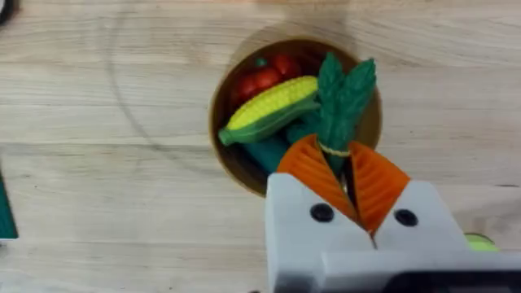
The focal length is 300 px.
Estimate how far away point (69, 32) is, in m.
0.31
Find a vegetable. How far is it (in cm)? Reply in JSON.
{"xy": [282, 102], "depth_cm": 23.1}
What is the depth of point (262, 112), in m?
0.23
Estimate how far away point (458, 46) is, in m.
0.31
